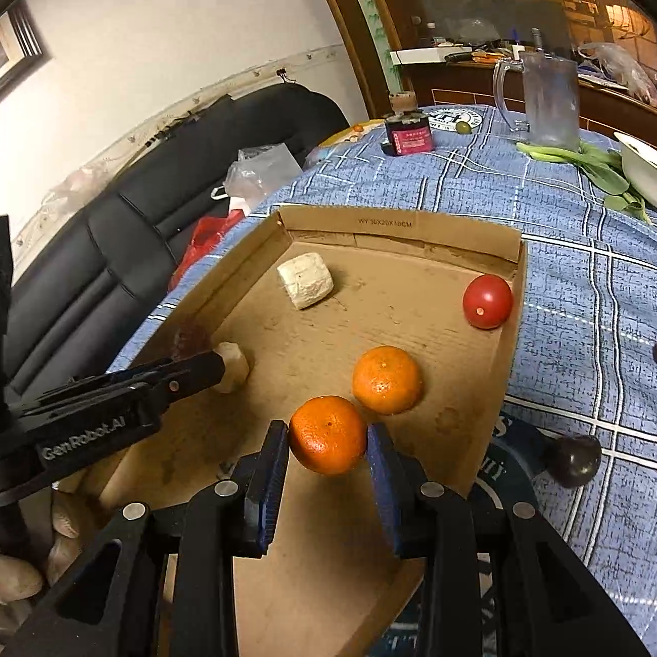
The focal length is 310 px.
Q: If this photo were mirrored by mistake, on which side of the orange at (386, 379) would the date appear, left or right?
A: right
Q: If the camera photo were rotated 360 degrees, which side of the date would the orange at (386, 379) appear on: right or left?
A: right
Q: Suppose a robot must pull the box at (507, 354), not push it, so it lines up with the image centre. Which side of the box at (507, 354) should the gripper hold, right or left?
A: left
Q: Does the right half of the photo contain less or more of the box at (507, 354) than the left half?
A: more
